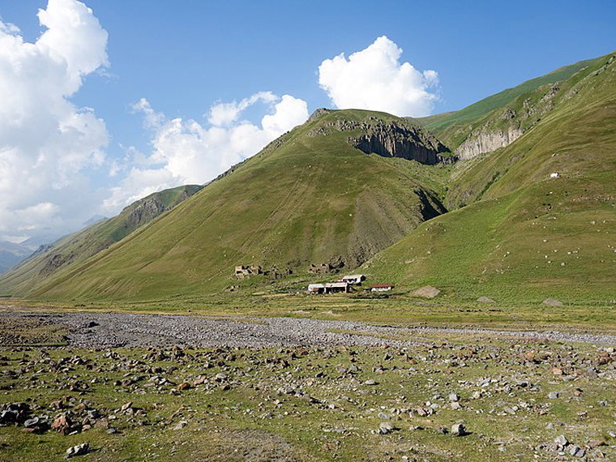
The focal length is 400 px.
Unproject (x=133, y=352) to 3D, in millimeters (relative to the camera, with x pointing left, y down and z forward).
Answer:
(16992, 11845, 38539)

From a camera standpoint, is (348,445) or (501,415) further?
(501,415)

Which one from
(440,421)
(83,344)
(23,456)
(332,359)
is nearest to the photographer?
(23,456)

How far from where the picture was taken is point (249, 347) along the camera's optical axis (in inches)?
1697

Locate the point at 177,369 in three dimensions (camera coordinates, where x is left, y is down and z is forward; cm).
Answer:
(979, 1038, 2970)

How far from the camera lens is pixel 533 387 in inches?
882

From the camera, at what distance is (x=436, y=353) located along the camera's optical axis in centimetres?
3631

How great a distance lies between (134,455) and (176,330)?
5319 cm

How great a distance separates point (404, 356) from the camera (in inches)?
1354

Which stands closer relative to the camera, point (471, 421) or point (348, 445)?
point (348, 445)

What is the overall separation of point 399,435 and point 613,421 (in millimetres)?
8998

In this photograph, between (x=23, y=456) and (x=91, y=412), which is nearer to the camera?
(x=23, y=456)

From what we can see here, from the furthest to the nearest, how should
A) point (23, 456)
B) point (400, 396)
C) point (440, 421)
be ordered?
point (400, 396), point (440, 421), point (23, 456)

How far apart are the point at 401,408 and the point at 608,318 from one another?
199 feet

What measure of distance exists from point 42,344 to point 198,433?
3783cm

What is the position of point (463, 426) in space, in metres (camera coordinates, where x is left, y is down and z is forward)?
(-6.37, 8.07, 16.62)

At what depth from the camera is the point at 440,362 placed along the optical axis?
31482 millimetres

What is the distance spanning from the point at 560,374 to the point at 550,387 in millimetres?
3580

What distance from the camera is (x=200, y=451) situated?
14573mm

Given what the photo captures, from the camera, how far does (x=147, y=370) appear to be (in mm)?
29058

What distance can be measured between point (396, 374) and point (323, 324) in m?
44.0

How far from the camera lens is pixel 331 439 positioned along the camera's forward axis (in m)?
15.8

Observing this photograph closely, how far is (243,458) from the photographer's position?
14090 millimetres
